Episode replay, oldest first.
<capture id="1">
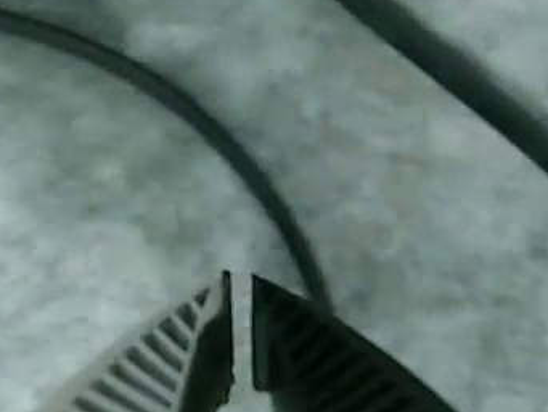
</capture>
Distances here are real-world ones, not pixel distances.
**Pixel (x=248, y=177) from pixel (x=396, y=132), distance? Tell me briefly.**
It's about 22 mm.

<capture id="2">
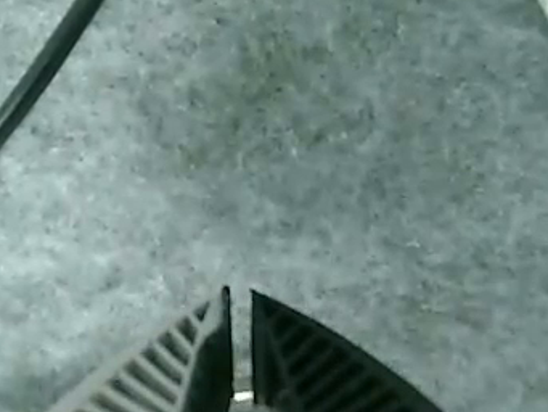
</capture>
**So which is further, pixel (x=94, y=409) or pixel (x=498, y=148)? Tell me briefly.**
Pixel (x=498, y=148), it's more distant.

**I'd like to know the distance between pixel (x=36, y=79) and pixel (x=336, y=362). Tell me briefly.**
Somewhere around 67 mm.

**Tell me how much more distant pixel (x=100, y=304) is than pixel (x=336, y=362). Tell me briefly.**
Roughly 32 mm.

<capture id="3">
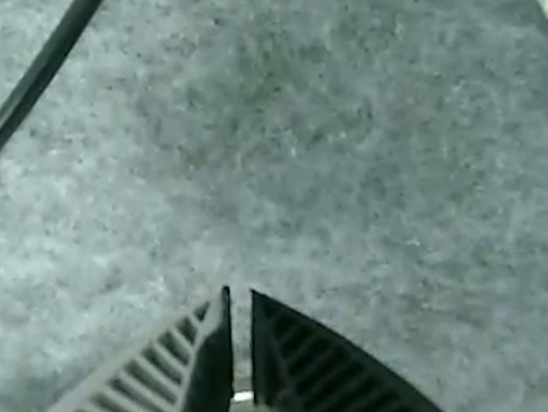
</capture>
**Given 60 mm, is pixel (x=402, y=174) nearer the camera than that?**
No.

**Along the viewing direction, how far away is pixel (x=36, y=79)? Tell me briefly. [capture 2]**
It's about 122 mm away.

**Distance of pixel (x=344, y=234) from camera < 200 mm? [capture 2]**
Yes.

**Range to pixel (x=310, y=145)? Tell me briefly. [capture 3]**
About 120 mm from the camera.

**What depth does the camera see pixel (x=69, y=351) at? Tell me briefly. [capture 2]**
It's roughly 134 mm from the lens.

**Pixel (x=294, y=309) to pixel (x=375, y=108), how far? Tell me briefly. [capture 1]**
About 31 mm.

